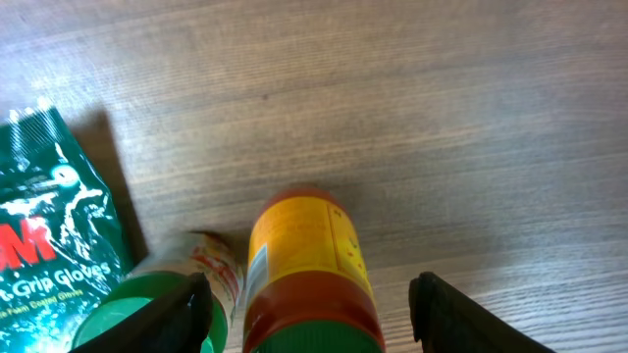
Measured against the green packet located at (66, 263) and the green cap located at (144, 287), the gripper tips sit closer to the green cap.
